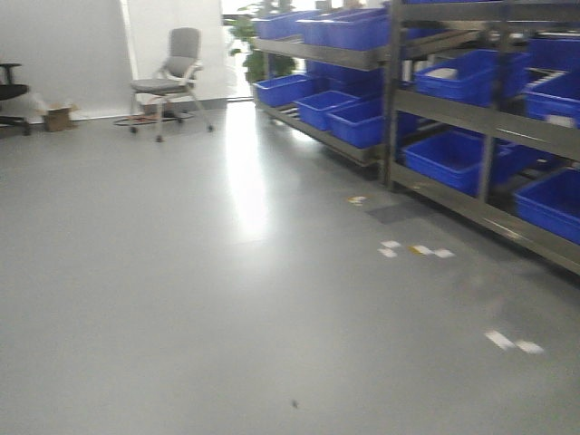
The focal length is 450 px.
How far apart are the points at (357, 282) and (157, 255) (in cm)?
87.4
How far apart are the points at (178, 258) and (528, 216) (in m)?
1.425
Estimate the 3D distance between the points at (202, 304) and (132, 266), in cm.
49.3
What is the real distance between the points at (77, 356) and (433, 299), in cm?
121.8
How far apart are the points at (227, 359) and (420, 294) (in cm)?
74.7
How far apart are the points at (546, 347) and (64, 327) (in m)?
1.550
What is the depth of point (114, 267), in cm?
192.0
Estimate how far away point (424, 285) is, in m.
1.720
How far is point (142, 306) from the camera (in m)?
1.630
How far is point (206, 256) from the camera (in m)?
1.958
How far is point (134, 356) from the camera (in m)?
1.410
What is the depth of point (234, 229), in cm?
219.5
